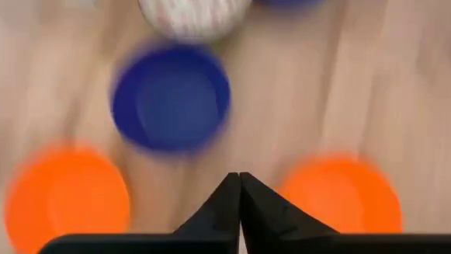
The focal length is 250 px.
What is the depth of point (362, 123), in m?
0.29
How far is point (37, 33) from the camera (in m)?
0.29
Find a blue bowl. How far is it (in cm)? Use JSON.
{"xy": [171, 96], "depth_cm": 28.9}
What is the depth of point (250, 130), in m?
0.29
